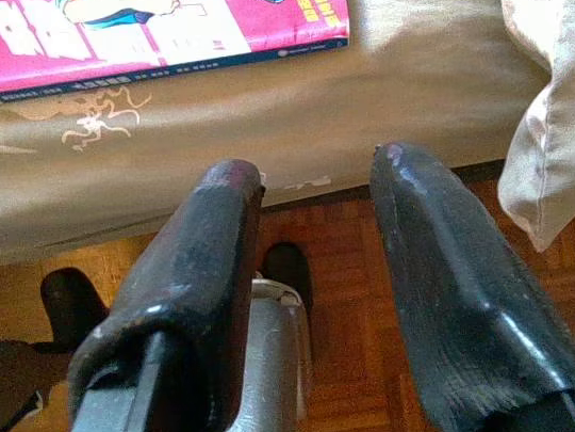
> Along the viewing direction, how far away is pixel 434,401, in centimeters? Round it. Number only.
7
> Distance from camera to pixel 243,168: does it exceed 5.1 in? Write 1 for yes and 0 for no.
0
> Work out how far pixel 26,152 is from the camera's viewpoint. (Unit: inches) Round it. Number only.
10
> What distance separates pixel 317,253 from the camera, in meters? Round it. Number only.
0.89
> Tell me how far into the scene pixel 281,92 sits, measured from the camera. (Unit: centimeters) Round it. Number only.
23
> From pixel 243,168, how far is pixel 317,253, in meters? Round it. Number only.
0.81
